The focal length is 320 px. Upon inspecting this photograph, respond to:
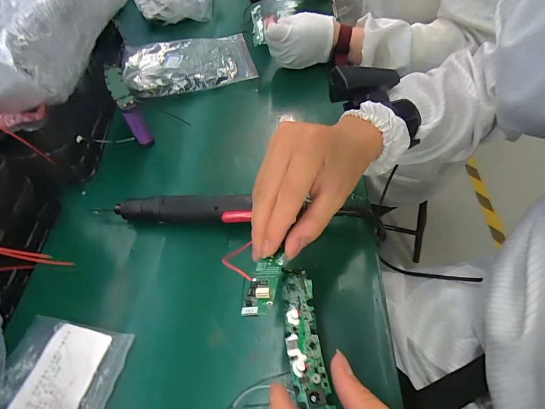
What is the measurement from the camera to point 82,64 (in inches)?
17.13

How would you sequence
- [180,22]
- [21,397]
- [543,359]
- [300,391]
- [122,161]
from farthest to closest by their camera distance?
[180,22] → [122,161] → [21,397] → [543,359] → [300,391]

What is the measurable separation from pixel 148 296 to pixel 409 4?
0.571 m

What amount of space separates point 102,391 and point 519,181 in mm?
1046

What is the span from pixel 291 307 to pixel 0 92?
41.3 centimetres

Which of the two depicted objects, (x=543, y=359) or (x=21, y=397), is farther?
(x=21, y=397)

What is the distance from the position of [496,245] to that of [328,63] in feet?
2.376

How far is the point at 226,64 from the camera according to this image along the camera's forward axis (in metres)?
0.567

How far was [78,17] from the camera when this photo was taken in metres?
0.440

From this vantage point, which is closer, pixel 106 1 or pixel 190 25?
pixel 106 1

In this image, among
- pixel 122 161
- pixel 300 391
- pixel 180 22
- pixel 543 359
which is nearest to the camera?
pixel 300 391

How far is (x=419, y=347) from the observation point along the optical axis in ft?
1.230

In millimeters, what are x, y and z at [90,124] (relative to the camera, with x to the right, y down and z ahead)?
(-272, -120, 472)

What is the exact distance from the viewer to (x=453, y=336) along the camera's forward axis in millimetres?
366

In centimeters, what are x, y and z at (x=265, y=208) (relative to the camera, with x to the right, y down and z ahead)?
(-0.5, 0.3, 23.7)

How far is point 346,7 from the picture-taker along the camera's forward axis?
0.855 meters

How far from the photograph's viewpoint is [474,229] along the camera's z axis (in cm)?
89.7

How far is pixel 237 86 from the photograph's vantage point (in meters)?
0.539

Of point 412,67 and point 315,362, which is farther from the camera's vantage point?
point 412,67

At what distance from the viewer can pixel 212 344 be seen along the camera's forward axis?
305mm

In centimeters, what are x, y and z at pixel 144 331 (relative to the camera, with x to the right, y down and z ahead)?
(-12.7, 12.6, 31.4)

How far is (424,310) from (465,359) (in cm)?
6.2

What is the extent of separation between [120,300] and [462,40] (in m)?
0.586
